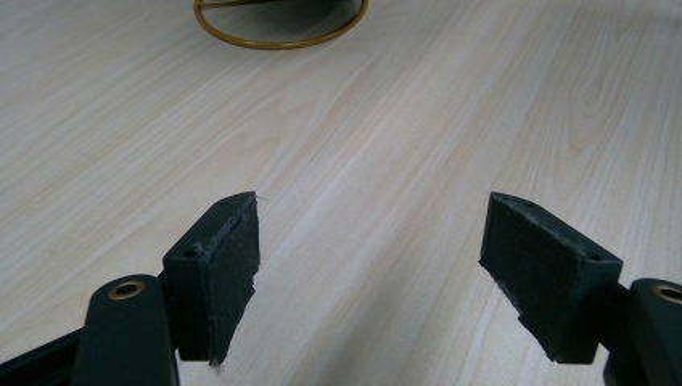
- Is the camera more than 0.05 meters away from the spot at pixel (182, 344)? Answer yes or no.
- Yes.
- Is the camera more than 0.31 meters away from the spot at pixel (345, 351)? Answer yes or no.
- No.
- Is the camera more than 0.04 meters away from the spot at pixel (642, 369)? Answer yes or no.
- Yes.
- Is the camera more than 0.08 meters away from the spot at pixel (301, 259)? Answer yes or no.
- Yes.
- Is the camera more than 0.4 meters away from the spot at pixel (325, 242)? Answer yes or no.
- No.
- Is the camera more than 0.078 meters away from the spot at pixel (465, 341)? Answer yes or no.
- Yes.
